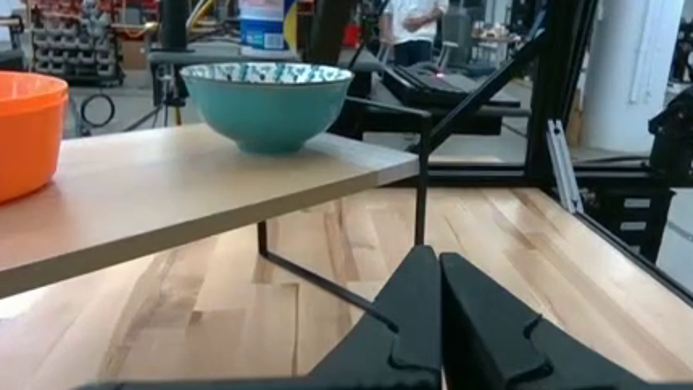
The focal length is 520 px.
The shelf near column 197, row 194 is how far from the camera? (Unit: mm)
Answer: 304
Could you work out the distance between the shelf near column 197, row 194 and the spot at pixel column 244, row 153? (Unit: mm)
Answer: 85
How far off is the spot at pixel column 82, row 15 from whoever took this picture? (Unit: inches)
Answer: 141.6
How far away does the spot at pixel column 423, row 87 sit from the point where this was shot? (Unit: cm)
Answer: 91.1
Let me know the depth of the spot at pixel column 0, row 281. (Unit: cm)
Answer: 21.9
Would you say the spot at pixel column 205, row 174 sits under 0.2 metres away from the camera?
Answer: no
